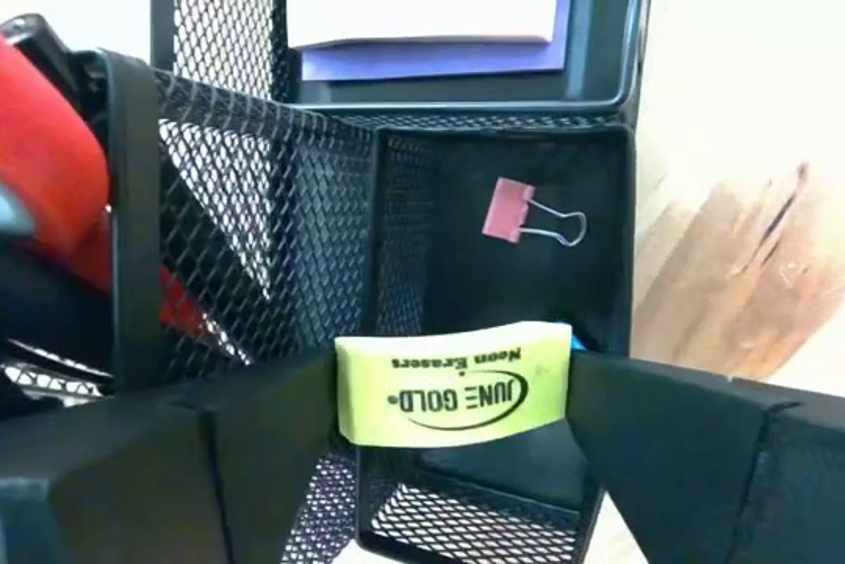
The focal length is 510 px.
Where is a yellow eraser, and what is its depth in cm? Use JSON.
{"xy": [453, 390], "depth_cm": 9.7}
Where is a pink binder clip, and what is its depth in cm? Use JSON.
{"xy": [507, 210], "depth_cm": 14.0}
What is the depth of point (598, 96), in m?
0.116
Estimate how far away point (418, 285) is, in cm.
14.8
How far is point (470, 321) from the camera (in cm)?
15.1
